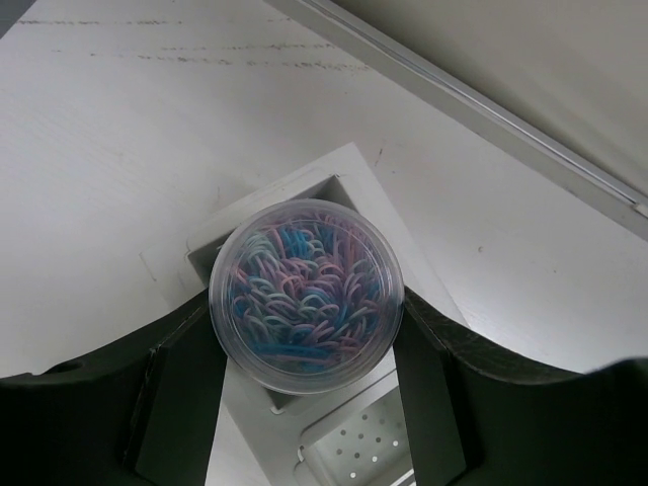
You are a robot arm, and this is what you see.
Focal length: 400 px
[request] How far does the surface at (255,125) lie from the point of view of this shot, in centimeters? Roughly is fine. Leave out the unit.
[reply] 32
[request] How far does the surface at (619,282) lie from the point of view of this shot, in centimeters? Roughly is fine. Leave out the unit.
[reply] 34
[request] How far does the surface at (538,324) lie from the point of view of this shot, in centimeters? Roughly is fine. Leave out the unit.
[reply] 32
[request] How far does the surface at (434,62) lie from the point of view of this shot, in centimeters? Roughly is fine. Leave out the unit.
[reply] 37
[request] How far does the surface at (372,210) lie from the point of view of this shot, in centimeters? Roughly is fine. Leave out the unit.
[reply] 18
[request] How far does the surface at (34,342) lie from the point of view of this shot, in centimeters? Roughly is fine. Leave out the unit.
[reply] 27
